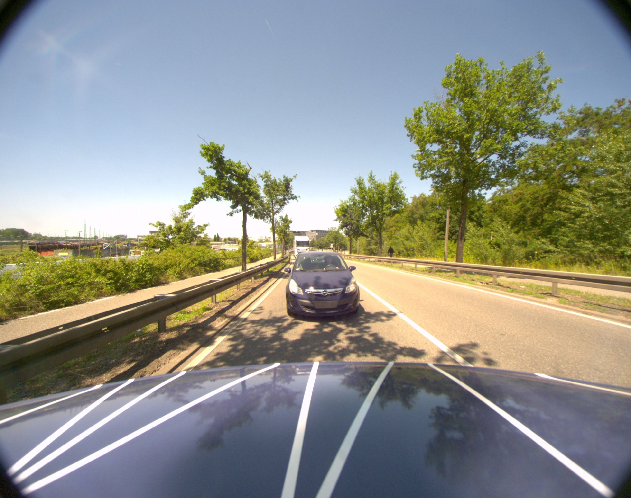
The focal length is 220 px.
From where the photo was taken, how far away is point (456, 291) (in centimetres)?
797

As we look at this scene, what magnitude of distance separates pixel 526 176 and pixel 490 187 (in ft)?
4.38

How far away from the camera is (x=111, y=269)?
7044mm

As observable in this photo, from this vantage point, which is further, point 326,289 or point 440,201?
point 440,201

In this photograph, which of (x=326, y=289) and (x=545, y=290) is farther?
(x=545, y=290)

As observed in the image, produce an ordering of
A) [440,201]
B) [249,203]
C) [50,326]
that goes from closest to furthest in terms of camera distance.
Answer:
[50,326], [249,203], [440,201]

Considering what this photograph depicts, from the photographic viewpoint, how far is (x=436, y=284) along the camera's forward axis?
9.47m

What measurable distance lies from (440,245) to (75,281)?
109ft

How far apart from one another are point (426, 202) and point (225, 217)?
35.6 meters

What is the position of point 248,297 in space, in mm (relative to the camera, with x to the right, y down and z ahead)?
(-2227, 1496, 7202)

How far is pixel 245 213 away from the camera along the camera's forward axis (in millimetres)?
10880

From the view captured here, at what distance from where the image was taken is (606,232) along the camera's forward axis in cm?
1174

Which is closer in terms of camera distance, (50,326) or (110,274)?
(50,326)

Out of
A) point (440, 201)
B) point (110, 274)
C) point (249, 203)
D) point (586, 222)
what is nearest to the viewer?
point (110, 274)

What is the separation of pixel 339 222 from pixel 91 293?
30582 mm

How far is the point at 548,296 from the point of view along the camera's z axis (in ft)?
22.3

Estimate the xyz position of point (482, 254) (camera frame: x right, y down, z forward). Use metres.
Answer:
(13.85, 0.24, 18.46)

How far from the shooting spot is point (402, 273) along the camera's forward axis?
1392 cm

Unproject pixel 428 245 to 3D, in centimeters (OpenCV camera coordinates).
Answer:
(1542, -77, 3045)

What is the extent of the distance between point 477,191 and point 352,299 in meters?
9.38

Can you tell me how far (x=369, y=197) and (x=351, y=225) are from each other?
12.7m

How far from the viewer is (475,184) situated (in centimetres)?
1025

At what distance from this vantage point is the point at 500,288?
774cm
